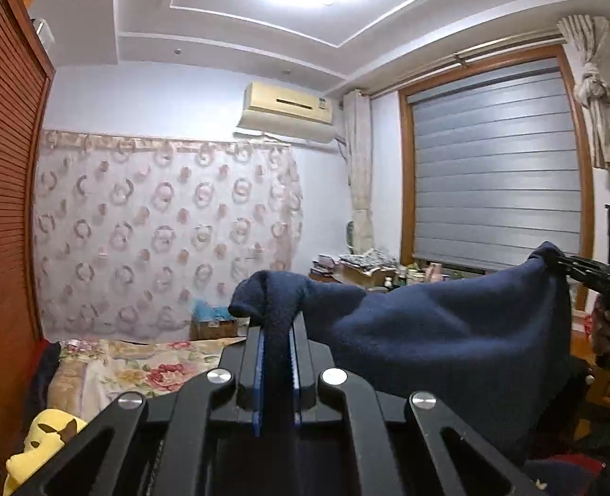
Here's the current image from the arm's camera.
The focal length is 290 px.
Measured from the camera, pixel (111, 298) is 1.8 metres away.
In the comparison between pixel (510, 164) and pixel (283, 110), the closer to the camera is pixel (510, 164).
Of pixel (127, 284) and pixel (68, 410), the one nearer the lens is pixel (68, 410).
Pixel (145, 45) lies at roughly 1.5 metres from the camera.
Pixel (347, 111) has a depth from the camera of 2.4 metres.
